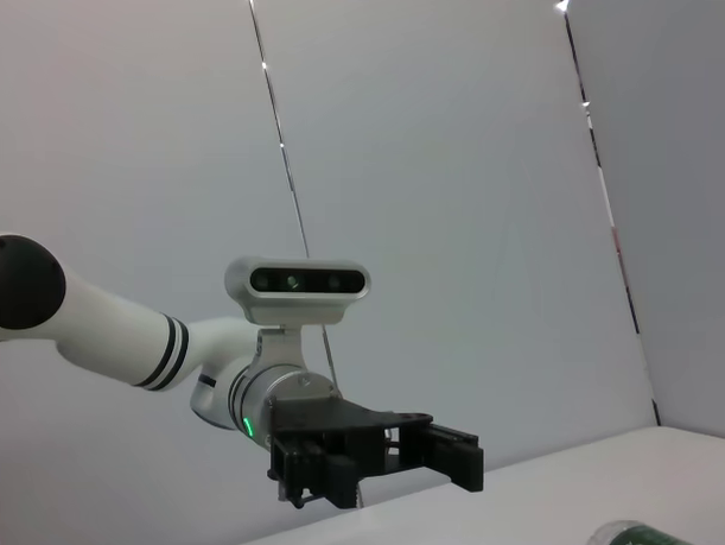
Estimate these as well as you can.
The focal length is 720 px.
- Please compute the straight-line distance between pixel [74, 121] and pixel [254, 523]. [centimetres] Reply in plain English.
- Estimated: 50.7 centimeters.
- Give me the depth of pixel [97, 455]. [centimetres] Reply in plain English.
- Estimated at 81.9 centimeters.
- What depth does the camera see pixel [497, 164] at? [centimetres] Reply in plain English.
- Approximately 92.9 centimeters.
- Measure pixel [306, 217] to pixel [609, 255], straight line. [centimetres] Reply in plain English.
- Around 40.1 centimeters.
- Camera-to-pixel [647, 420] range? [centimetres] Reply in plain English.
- I'd say 94.3 centimeters.
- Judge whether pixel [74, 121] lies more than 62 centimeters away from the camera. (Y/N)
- Y.
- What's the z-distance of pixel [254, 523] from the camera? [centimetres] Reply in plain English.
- Maybe 84.2 centimeters.
